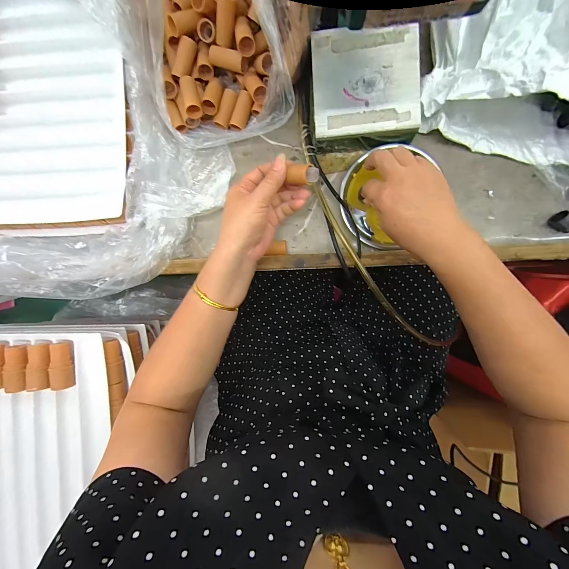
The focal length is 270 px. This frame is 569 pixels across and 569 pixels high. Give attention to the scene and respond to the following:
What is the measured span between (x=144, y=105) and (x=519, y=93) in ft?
1.391

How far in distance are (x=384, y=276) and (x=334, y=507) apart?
0.395 meters

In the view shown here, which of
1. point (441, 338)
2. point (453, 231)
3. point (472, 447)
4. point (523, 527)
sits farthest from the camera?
point (472, 447)

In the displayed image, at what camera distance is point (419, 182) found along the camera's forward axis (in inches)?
10.50

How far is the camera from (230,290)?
0.298m

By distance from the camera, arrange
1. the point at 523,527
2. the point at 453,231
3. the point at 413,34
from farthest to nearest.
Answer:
the point at 413,34 > the point at 453,231 > the point at 523,527

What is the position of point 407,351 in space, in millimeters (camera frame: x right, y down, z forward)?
(197, 107, 433)

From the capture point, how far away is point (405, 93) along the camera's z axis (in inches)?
12.32

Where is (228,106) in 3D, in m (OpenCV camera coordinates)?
(-0.074, -0.238, 0.361)

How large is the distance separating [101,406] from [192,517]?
288 mm

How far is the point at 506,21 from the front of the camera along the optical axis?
0.279m

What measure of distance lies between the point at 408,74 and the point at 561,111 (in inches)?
7.78

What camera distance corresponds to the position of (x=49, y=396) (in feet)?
1.174

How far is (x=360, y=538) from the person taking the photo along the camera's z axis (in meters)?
0.196

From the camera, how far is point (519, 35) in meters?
0.276

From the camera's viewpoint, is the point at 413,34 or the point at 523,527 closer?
the point at 523,527

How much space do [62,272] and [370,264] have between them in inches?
15.89

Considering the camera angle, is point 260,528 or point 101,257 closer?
point 260,528

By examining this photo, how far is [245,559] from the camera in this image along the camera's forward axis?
15.8 cm

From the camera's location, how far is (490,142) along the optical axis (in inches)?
13.59

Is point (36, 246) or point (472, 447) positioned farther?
point (472, 447)

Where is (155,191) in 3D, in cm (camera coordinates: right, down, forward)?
(-16.2, -11.6, 33.9)

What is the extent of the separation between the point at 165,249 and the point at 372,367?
12.03 inches
